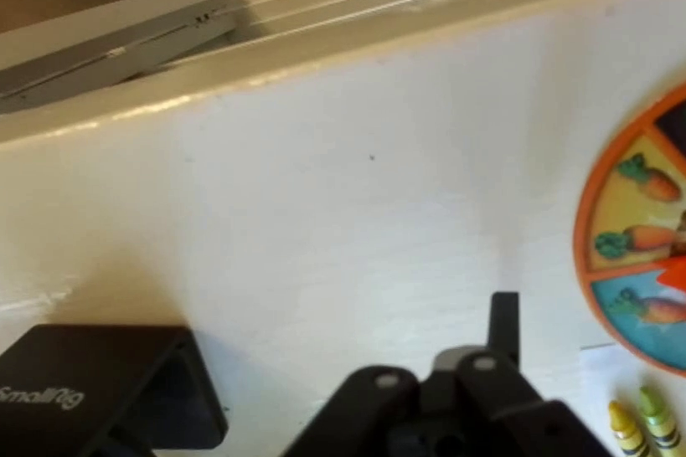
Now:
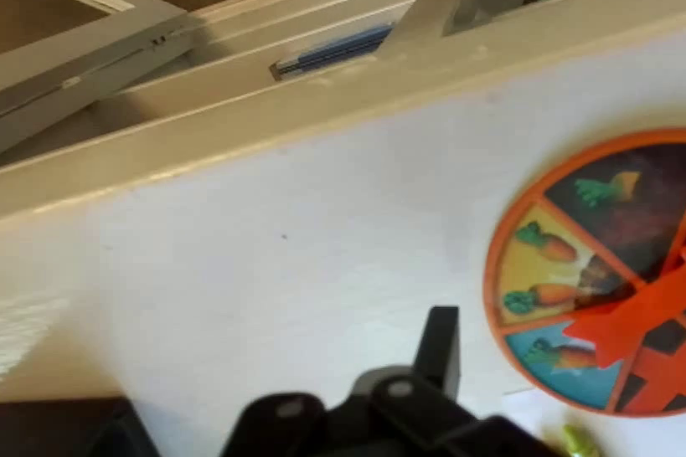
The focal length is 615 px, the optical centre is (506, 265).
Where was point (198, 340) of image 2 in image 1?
[268, 269]
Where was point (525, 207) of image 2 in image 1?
[632, 137]
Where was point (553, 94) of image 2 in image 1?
[677, 9]
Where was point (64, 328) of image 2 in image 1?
[132, 248]
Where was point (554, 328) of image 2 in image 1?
[646, 276]
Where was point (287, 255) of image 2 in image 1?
[372, 180]
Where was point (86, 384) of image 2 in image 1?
[149, 312]
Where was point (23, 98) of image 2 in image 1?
[71, 63]
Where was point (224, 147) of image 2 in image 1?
[318, 57]
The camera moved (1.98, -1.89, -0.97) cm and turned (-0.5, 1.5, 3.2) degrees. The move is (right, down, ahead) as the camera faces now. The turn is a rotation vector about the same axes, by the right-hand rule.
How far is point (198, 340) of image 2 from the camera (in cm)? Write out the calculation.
Match in image 1: (268, 269)
Lens distortion: small
With the camera's turn undone = (268, 269) rotated by (0.5, -1.5, -3.2) degrees = (250, 278)
Parallax in y = 278 - 340 = -62 px
Pixels from centre = 278 - 265 = 13 px
Depth = (focal length · move down - pixels from centre · move ahead) / parallax = (615 · (-1.89) - 13 · (-0.97)) / (-62) = (-1162.35 - (-12.61)) / (-62) = -1149.74 / (-62) = 18.5 cm
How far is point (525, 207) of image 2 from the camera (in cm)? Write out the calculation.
Match in image 1: (632, 137)
Lens distortion: small
With the camera's turn undone = (632, 137) rotated by (0.5, -1.5, -3.2) degrees = (608, 126)
Parallax in x = 608 - 525 = 83 px
Pixels from centre = 608 - 506 = 102 px
Depth = (focal length · move right - pixels from centre · move ahead) / parallax = (615 · 1.98 - 102 · (-0.97)) / 83 = (1217.7 - (-98.94)) / 83 = 1316.64 / 83 = 15.9 cm
